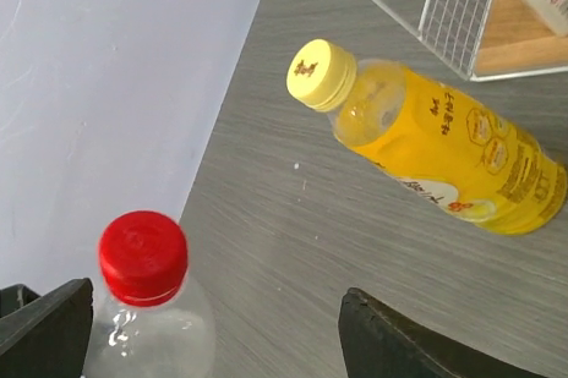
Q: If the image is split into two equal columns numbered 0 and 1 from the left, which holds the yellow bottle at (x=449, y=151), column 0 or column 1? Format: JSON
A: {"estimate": "column 1"}
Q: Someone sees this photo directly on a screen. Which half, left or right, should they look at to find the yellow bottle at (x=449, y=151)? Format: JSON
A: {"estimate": "right"}
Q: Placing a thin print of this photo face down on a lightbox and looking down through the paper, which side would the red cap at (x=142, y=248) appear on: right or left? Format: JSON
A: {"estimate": "right"}
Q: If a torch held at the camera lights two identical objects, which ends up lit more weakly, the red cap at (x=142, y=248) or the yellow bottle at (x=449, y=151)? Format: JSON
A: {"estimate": "the yellow bottle"}
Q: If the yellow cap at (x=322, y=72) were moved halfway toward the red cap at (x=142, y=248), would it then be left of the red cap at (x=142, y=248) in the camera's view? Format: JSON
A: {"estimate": "no"}
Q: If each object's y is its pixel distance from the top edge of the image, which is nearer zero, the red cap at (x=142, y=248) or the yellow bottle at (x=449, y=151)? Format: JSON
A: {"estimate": "the yellow bottle"}
